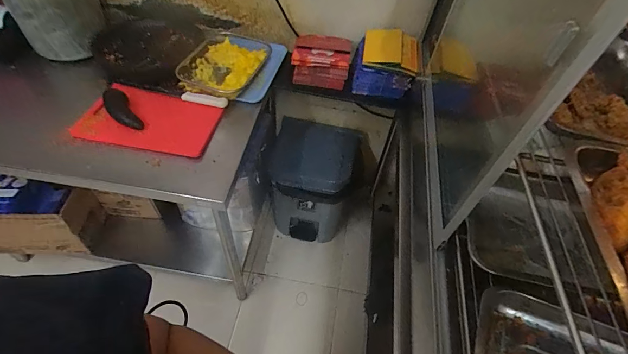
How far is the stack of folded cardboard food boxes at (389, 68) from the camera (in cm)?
107.0
